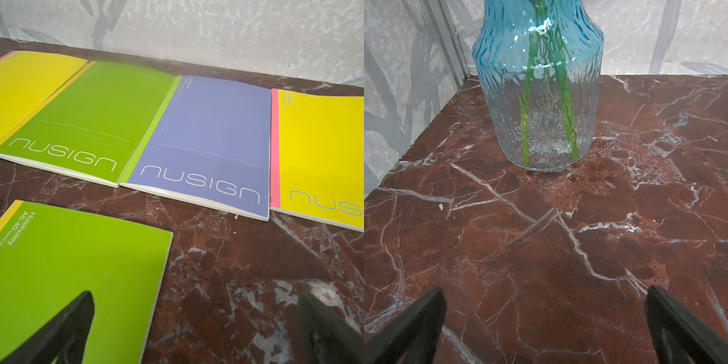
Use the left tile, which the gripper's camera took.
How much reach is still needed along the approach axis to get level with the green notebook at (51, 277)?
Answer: ~4.4 centimetres
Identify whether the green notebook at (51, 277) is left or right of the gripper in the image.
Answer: left
